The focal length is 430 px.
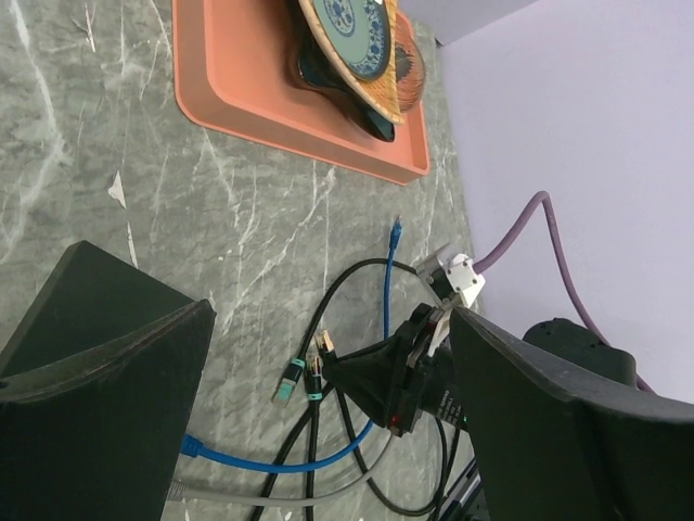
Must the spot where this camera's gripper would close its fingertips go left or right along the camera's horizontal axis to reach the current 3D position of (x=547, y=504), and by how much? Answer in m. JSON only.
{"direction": "right", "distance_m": 0.043}

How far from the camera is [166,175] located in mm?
314

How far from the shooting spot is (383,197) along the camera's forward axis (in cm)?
54.4

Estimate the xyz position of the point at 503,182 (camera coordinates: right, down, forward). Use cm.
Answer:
(28.0, -14.2, 74.9)

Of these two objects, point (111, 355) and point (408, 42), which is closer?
point (111, 355)

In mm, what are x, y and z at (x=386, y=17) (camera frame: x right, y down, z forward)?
(45, -271, 465)

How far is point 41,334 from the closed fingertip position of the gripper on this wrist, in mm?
170

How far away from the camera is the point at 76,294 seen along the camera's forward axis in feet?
0.771

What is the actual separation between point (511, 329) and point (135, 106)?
27.63 inches

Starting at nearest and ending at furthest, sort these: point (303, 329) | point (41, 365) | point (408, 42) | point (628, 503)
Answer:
point (628, 503) → point (41, 365) → point (303, 329) → point (408, 42)

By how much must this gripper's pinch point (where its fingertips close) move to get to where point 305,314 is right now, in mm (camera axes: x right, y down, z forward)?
(-33, 31, 260)

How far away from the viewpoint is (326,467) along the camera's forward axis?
40.4 cm

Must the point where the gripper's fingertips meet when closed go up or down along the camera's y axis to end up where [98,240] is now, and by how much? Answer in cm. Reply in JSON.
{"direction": "up", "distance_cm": 3.2}

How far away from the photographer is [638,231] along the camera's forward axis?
644mm

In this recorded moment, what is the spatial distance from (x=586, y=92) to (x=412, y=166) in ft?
1.133

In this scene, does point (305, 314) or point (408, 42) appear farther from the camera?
point (408, 42)

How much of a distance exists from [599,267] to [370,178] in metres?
0.425

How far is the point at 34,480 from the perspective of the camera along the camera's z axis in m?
0.067

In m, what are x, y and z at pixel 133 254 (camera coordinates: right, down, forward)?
(-0.144, -0.006, 0.288)

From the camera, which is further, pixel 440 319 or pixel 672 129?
pixel 672 129

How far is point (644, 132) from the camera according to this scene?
2.040 feet

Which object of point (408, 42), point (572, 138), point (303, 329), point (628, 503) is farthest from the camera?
point (572, 138)

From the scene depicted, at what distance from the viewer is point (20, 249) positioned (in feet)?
0.782

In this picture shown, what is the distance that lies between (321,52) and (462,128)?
47.8cm

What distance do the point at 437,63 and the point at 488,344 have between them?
74.8 centimetres

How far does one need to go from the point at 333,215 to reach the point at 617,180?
47.9cm

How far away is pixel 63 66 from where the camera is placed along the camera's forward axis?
0.269m
